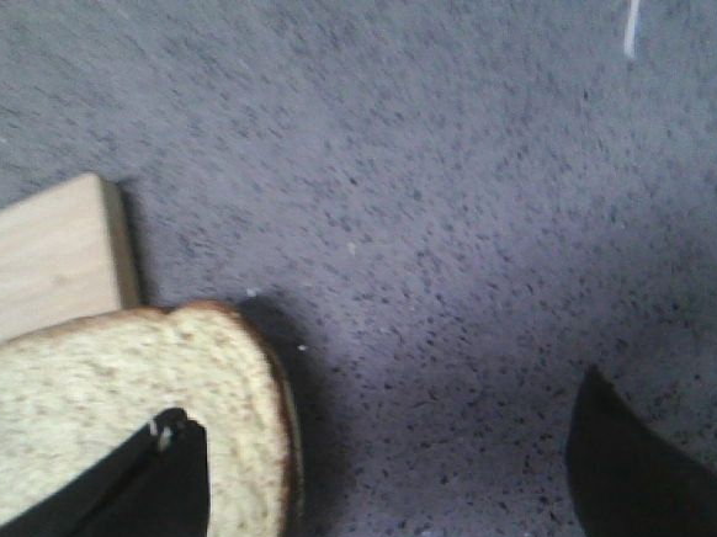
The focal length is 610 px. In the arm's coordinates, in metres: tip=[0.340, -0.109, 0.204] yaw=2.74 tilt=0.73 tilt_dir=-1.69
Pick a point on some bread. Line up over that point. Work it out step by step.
Bread: at (69, 388)
Going straight down, the gripper lands at: (454, 467)
Gap right in the image ~ -0.125 m
Gap up in the image ~ 0.027 m
Image right, in the arm's axes = (cos(yaw), sin(yaw)) = (cos(2.74), sin(2.74)) = (-0.920, 0.391)
Image up, in the arm's axes = (-sin(yaw), cos(yaw)) = (-0.391, -0.920)
Move = gap right * image right + gap up * image up = -0.125 * (-0.920, 0.391) + 0.027 * (-0.391, -0.920) = (0.104, -0.074) m
New position = tip + move = (0.340, -0.109) + (0.104, -0.074) = (0.444, -0.183) m
Length of the move = sqrt(0.104**2 + (-0.074)**2) = 0.128 m
Lined up to begin with (within 0.02 m)? 0.128 >= 0.02, so no
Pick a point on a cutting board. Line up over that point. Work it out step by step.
Cutting board: at (56, 249)
Going straight down, the gripper lands at: (454, 467)
Gap right in the image ~ -0.151 m
Gap up in the image ~ 0.087 m
Image right, in the arm's axes = (cos(yaw), sin(yaw)) = (cos(2.74), sin(2.74)) = (-0.920, 0.391)
Image up, in the arm's axes = (-sin(yaw), cos(yaw)) = (-0.391, -0.920)
Move = gap right * image right + gap up * image up = -0.151 * (-0.920, 0.391) + 0.087 * (-0.391, -0.920) = (0.105, -0.139) m
New position = tip + move = (0.340, -0.109) + (0.105, -0.139) = (0.445, -0.248) m
Length of the move = sqrt(0.105**2 + (-0.139)**2) = 0.174 m
Lined up to begin with (within 0.02 m)? 0.174 >= 0.02, so no
